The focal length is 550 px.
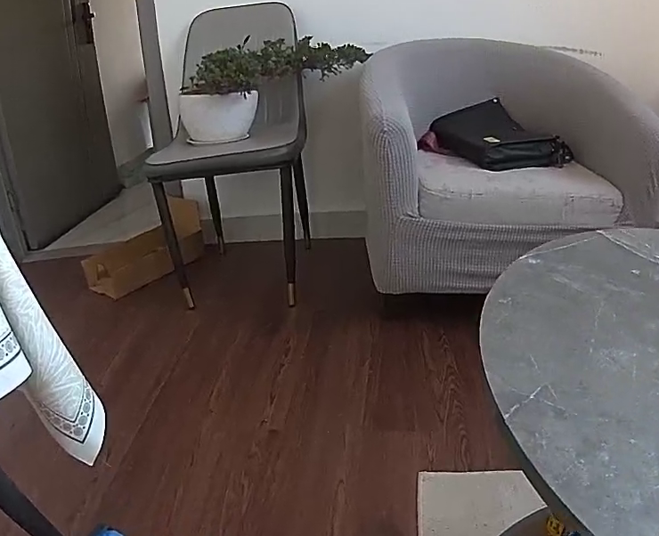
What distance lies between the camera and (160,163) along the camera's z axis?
1.361 m

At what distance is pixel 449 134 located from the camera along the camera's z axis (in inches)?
55.94

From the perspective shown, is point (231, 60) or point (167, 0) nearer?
point (231, 60)

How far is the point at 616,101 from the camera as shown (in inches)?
45.59

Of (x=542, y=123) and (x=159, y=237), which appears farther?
(x=159, y=237)

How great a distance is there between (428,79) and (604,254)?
45.80 inches

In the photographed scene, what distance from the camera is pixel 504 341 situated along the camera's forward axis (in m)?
0.326

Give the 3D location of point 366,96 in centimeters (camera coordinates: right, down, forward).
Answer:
(7.8, -37.8, 115.8)

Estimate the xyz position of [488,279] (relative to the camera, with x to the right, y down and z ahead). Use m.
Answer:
(0.362, 0.018, 1.218)

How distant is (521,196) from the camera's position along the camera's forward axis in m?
1.135

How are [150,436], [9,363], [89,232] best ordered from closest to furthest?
[9,363] → [150,436] → [89,232]

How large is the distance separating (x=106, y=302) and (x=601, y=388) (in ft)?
5.240

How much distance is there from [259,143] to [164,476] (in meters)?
0.850

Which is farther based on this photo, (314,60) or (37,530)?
(314,60)

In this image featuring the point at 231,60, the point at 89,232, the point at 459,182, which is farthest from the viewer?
the point at 89,232

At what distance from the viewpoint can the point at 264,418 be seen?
1061 mm

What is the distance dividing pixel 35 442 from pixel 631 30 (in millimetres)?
2038

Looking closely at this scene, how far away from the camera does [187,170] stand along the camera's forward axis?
1348 millimetres

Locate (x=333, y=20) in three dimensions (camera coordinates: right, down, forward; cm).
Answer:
(1.0, -78.1, 159.4)

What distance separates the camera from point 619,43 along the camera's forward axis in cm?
149.6

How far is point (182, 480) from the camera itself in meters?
0.917

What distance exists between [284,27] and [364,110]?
631 mm

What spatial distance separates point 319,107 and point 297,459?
114.7 cm
